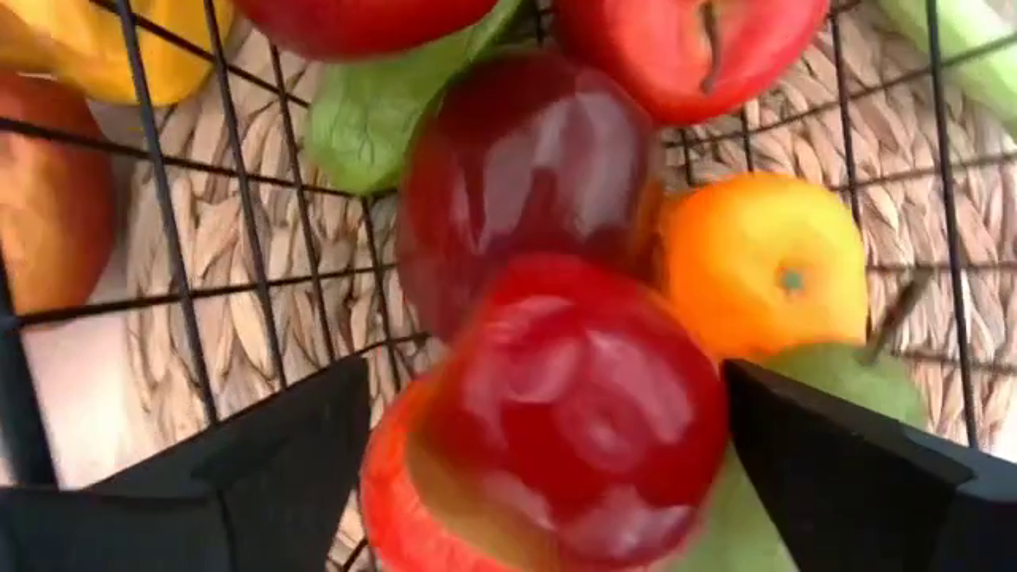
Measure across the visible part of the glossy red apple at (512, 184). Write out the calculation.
Real size ~ 7.3 cm
Edges: (397, 223), (650, 138)
Size in the image = sqrt((650 - 397)**2 + (223 - 138)**2) = 267 px
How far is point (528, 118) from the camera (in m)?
0.125
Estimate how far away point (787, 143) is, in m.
0.220
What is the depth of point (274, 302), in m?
0.200
